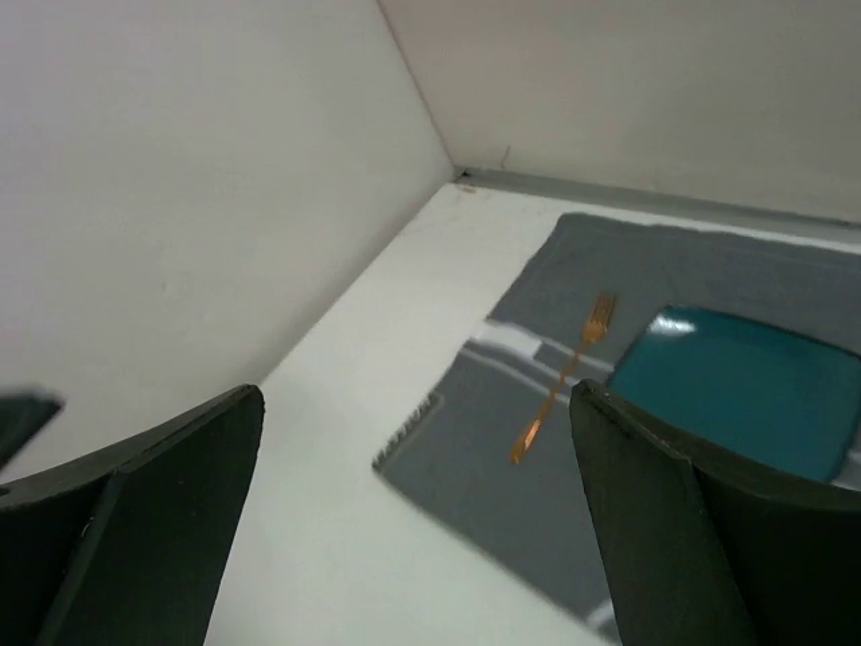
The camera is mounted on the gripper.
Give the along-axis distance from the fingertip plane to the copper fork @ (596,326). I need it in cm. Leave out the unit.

27

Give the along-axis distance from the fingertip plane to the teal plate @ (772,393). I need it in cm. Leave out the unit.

15

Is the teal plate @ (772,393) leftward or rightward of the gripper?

right

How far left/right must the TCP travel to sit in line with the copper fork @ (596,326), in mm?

right: 176

